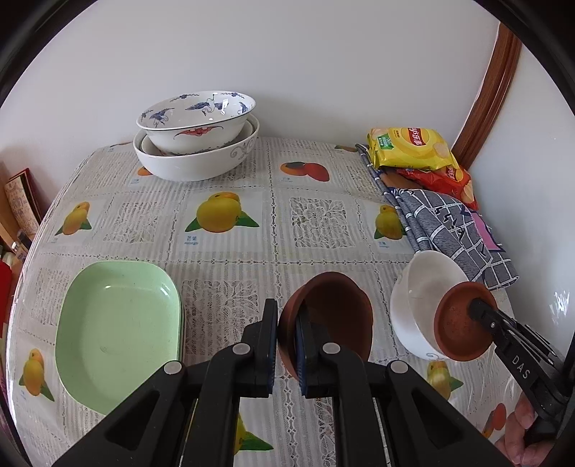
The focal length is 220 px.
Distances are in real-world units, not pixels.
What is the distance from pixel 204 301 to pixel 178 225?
0.352 ft

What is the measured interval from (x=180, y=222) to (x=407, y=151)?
400 millimetres

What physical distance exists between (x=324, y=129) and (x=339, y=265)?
1.078 feet

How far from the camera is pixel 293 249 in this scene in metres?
0.259

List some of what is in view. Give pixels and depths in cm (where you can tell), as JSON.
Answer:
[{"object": "green plates", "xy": [115, 330], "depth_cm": 15.8}, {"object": "brown clay bowl", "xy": [334, 316], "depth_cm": 13.2}, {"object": "white bowl", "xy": [413, 298]}]

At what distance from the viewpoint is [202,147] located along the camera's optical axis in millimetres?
249

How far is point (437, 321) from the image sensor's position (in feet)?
0.498

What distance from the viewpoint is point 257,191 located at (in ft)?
0.987

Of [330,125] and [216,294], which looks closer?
[216,294]

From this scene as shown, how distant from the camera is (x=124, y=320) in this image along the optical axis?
0.542 feet

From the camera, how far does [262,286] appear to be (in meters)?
0.226

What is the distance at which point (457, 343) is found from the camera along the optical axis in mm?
138

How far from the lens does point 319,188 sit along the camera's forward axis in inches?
13.00

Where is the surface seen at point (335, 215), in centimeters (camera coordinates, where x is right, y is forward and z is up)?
(7.1, 29.8, 4.8)

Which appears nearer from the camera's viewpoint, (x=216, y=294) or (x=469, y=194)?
(x=216, y=294)

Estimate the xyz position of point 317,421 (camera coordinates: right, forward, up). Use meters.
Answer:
(0.030, 0.154, -0.154)

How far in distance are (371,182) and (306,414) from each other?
376 mm

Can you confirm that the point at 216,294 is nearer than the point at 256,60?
Yes
